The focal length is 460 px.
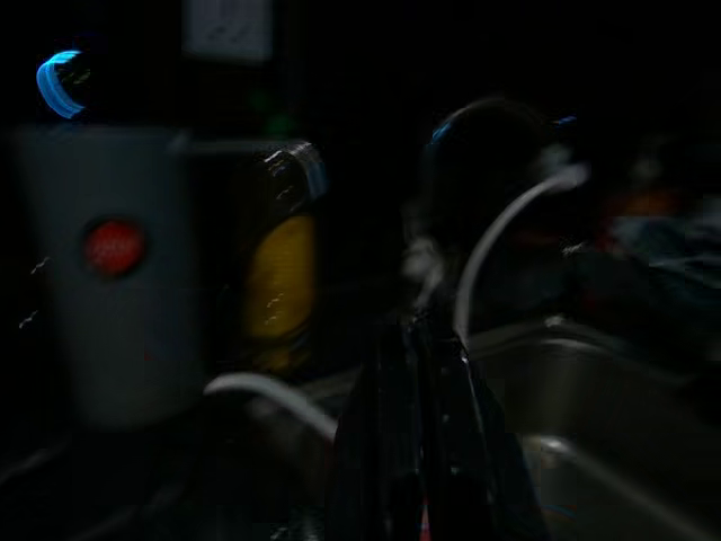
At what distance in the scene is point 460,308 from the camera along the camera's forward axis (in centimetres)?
59.2

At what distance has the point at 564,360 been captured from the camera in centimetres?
66.8

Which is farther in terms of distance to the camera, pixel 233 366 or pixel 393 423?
pixel 233 366

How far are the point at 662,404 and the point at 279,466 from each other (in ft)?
1.700

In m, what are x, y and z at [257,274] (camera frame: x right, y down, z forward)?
(-0.113, 0.007, 0.479)

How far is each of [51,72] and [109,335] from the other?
21.9 centimetres

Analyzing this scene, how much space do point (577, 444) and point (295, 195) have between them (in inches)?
21.44

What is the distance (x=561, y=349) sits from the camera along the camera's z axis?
66.9 centimetres

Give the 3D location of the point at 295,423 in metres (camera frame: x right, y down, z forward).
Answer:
(-0.070, 0.155, 0.456)

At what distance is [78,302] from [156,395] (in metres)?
0.099

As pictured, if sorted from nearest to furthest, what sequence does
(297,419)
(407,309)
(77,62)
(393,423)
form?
(393,423) < (77,62) < (297,419) < (407,309)

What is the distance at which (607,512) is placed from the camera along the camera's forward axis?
595mm

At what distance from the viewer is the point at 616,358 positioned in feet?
2.108

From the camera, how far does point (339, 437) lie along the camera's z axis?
7.3 centimetres

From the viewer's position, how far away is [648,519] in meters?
0.585

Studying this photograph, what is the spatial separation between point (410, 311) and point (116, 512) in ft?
1.291

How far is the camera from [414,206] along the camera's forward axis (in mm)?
599

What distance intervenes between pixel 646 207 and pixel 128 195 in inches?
27.07

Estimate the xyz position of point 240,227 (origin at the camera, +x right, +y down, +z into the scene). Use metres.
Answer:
(-0.125, -0.041, 0.459)

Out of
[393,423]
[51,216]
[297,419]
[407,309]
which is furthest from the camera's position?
[407,309]

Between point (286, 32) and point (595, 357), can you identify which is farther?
point (595, 357)

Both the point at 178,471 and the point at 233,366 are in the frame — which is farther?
the point at 233,366

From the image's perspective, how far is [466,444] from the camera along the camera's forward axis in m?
0.067
